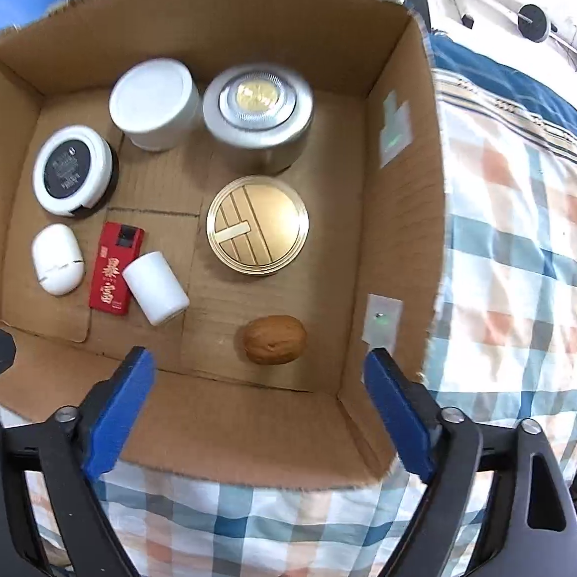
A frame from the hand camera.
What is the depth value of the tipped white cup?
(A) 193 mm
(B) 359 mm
A

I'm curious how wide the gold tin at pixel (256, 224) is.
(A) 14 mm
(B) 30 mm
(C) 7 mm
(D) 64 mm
D

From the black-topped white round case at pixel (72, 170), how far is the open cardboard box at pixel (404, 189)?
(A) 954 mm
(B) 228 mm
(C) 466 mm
B

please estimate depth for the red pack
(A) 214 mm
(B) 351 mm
A

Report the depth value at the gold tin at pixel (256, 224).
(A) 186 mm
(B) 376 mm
A

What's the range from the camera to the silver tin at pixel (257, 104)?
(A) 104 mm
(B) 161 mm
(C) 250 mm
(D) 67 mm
B

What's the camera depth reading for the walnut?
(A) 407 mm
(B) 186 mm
B

